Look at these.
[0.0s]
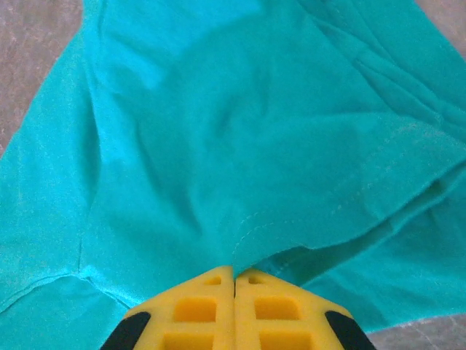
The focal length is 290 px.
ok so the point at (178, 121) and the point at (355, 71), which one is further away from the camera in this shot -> The point at (178, 121).
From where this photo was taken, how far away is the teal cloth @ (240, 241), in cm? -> 11.9 centimeters.
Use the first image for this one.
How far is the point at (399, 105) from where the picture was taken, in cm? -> 10.4 centimeters.
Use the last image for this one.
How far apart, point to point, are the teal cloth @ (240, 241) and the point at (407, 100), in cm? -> 8.3 centimeters.
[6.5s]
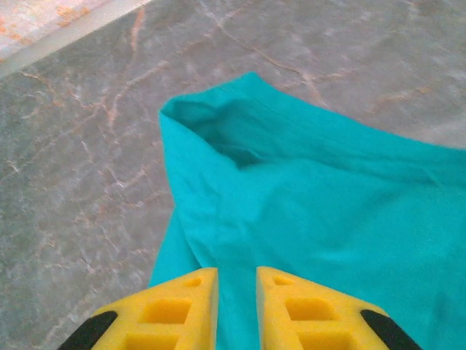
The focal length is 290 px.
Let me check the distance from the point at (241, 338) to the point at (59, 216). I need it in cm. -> 19.7 centimeters.
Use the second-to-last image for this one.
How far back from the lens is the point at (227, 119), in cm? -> 12.5 centimeters.
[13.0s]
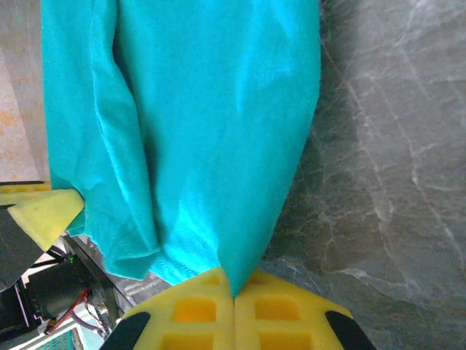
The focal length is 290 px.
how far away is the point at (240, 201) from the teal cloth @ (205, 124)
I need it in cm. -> 3.2 centimeters.
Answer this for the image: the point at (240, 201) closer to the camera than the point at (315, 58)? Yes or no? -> No.
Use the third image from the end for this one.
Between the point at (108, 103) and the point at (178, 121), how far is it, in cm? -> 3.6 centimeters.
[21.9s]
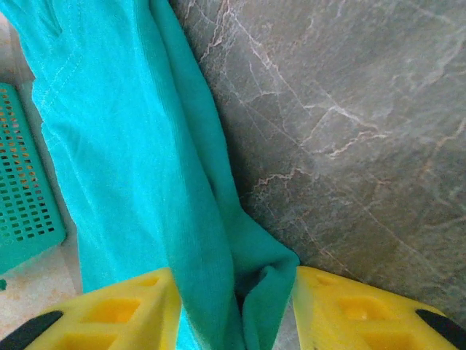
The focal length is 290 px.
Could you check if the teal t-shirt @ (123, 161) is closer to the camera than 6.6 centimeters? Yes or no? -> No.
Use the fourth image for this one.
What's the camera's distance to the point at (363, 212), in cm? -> 7.1 centimeters.
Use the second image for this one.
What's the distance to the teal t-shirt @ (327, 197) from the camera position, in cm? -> 17.1 centimeters.
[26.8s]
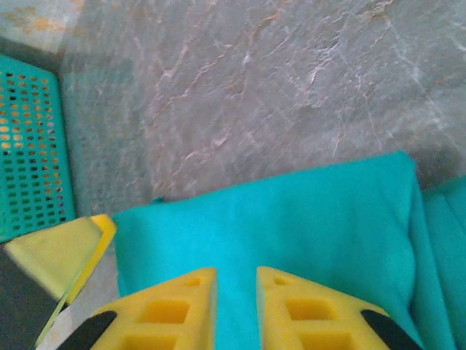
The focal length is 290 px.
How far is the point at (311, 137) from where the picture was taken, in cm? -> 10.9 centimeters.
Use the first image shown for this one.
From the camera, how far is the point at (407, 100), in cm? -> 10.3 centimeters.
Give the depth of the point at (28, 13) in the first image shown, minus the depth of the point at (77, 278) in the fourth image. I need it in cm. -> -33.8 centimeters.
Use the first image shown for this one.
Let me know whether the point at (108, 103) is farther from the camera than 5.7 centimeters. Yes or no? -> Yes.
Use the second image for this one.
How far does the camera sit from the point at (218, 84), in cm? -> 20.7 centimeters.
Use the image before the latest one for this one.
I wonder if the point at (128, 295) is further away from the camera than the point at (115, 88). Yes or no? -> No.
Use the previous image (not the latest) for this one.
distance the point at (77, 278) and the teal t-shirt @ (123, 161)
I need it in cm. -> 48.4 centimeters.
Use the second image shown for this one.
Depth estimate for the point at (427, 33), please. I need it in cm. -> 15.9 centimeters.
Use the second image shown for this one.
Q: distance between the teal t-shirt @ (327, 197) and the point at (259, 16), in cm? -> 13.3 centimeters.
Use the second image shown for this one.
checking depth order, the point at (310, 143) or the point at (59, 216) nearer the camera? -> The point at (310, 143).
